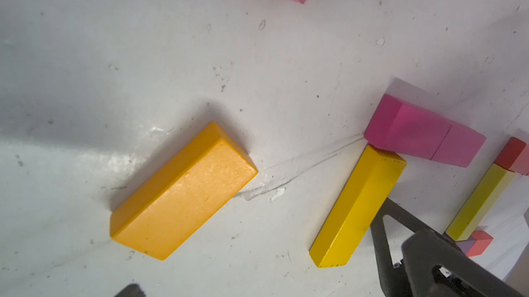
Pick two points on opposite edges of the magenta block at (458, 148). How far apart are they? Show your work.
True span ≈ 2.9 cm
Edges: (450, 164), (469, 128)
Span in pixels = √((469 − 450)² + (164 − 128)²) = 41 px
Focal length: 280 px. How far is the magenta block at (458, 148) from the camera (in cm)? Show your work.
Depth = focal length × true span / span in pixels = 280 × 2.9 / 41 = 19.8 cm
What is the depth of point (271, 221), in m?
0.176
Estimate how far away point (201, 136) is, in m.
0.124
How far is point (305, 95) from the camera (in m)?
0.142
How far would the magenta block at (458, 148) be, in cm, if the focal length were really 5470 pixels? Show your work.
Depth = focal length × true span / span in pixels = 5470 × 2.9 / 41 = 386.9 cm
